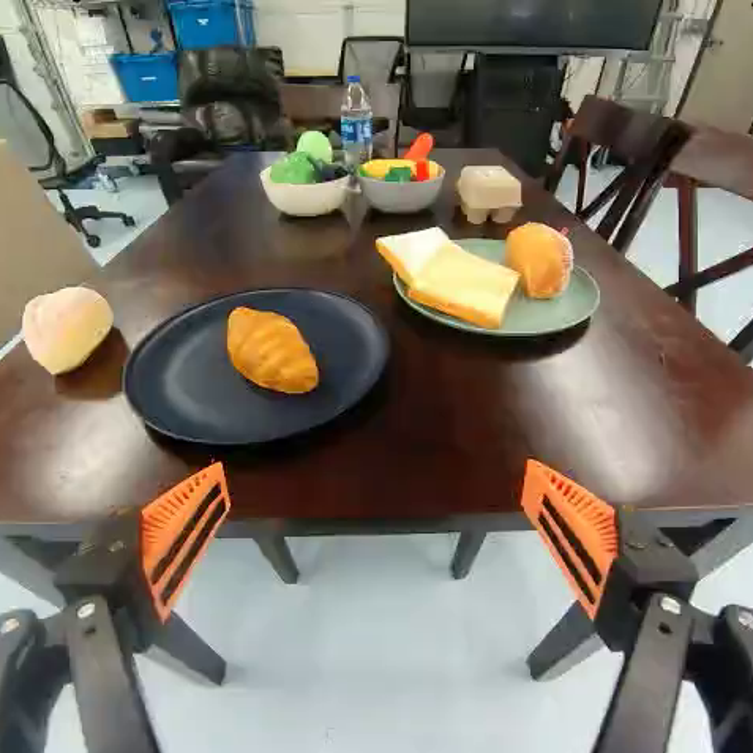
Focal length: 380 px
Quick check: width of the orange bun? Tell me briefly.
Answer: Around 90 mm, I'd say.
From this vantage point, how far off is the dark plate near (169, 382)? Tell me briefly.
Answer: Roughly 356 mm from the viewpoint.
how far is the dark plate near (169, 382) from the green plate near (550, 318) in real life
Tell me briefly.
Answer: I'd say 416 mm.
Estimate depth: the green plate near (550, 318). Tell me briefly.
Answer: Depth: 440 mm.
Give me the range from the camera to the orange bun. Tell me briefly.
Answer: The depth is 454 mm.
